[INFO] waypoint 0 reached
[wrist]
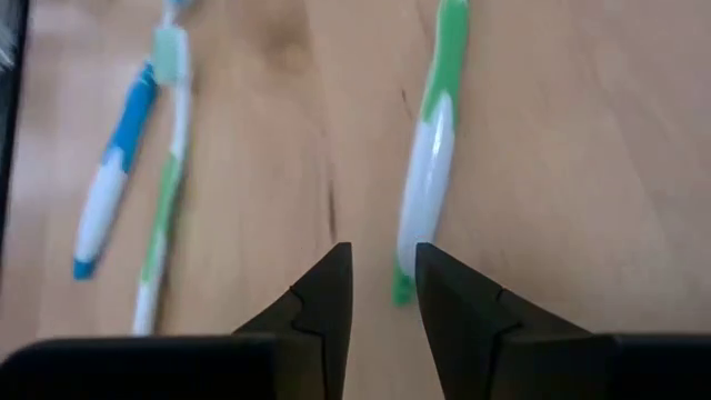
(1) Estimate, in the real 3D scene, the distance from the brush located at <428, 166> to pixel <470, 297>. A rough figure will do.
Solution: Estimated: 60 mm.
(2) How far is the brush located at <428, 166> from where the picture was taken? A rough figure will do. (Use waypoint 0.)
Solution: Somewhere near 122 mm.
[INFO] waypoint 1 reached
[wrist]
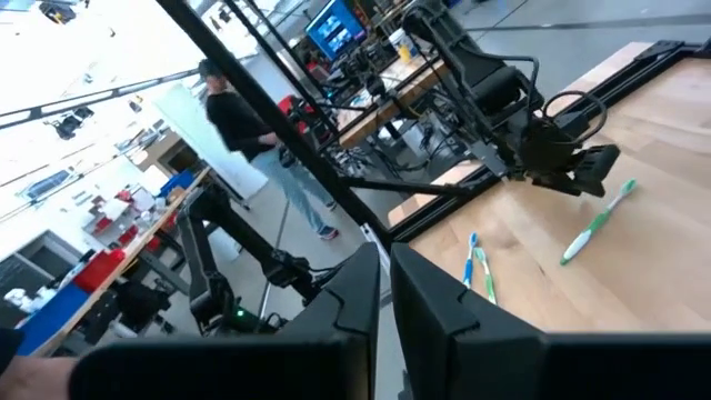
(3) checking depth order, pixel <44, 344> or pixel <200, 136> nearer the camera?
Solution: Looks like pixel <44, 344>.
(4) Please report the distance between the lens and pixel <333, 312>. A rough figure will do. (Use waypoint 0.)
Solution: It's roughly 66 mm from the lens.
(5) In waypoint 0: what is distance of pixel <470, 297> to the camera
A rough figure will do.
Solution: Depth: 71 mm.
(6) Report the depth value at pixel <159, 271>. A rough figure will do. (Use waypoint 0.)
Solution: Roughly 166 mm from the viewpoint.
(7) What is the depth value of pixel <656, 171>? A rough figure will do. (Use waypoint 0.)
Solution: Around 101 mm.
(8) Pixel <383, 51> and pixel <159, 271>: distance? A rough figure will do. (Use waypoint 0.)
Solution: Best guess: 140 mm.
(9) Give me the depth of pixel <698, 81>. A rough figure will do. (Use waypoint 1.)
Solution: Its depth is about 647 mm.
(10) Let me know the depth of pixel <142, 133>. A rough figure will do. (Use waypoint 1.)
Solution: It's about 5565 mm away.
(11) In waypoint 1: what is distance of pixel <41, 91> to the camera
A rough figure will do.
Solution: Depth: 3925 mm.
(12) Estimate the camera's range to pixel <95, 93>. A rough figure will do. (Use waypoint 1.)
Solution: 4324 mm.
